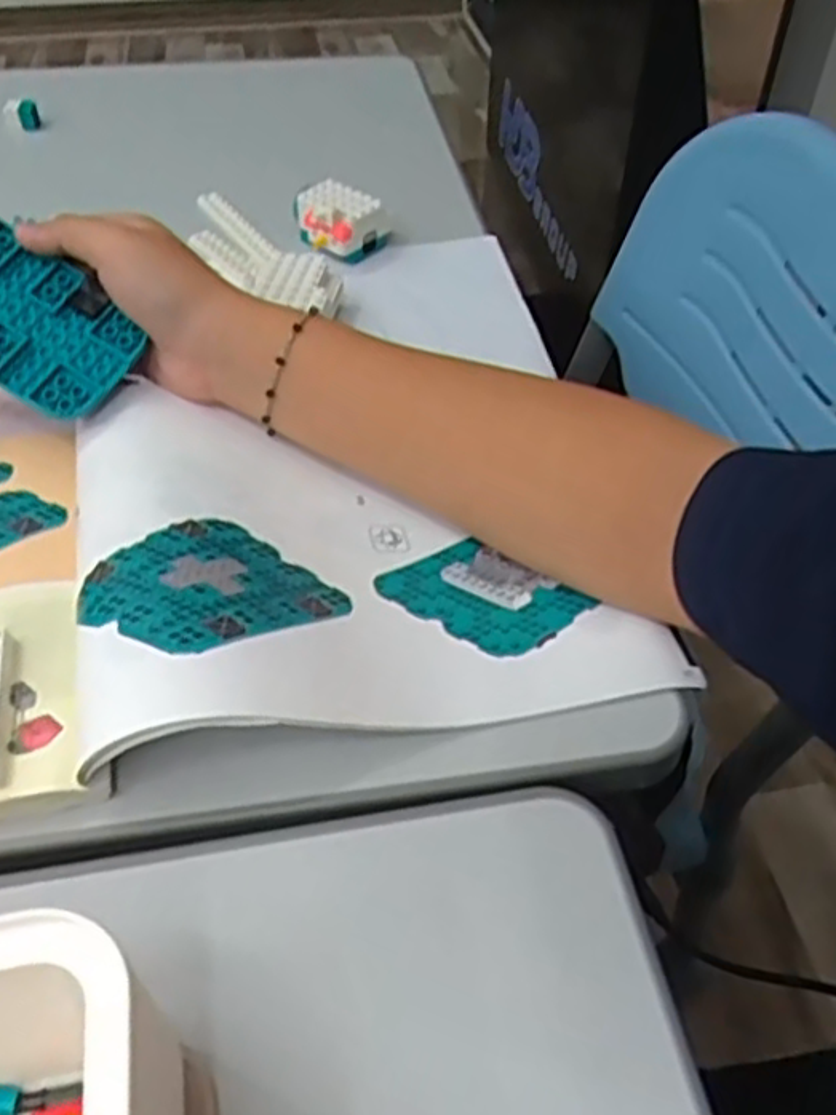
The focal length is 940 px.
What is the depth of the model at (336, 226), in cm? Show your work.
Opposite edges: (294, 202), (387, 239)
Real size ≈ 6.2 cm
Size in the image = √((387 - 294)² + (239 - 202)²) = 100 px
Depth = focal length × real size / size in the image = 940 × 6.2 / 100 = 58.3 cm
